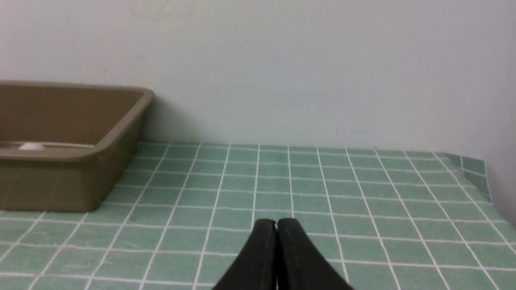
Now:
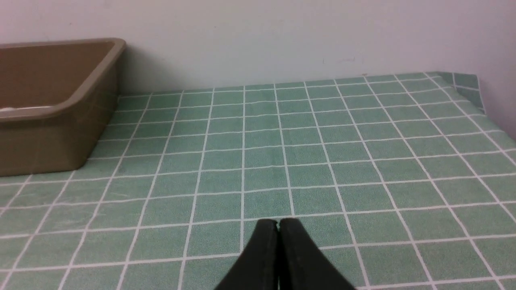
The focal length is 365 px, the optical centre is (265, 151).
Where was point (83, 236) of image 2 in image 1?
[88, 283]
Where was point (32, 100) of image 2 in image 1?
[56, 136]
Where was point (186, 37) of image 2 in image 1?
[211, 95]
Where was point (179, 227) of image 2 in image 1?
[184, 286]
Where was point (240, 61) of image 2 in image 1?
[259, 122]
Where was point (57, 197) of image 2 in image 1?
[67, 239]
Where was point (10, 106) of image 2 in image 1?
[36, 141]
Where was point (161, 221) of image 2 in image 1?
[166, 277]
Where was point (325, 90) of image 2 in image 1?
[337, 158]
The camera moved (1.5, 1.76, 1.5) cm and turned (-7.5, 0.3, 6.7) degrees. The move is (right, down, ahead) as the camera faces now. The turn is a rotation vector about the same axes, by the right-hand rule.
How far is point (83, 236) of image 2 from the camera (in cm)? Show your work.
In image 1: (88, 283)
Lens distortion: small
With the camera's turn undone = (88, 283) rotated by (7.5, -0.3, -6.7) degrees = (106, 250)
Parallax in x = 106 - 83 = 23 px
Pixels from centre = 106 - 265 = -159 px
Depth = (focal length × move right - pixels from centre × move ahead) / parallax = (365 × 1.5 - (-159) × 1.5) / 23 = (547.5 - (-238.5)) / 23 = 786 / 23 = 34.2 cm
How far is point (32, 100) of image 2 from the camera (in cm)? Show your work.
In image 1: (56, 136)
Lens distortion: small
With the camera's turn undone = (56, 136) rotated by (7.5, -0.3, -6.7) degrees = (48, 113)
Parallax in x = 48 - 32 = 16 px
Pixels from centre = 48 - 265 = -217 px
Depth = (focal length × move right - pixels from centre × move ahead) / parallax = (365 × 1.5 - (-217) × 1.5) / 16 = (547.5 - (-325.5)) / 16 = 873 / 16 = 54.6 cm
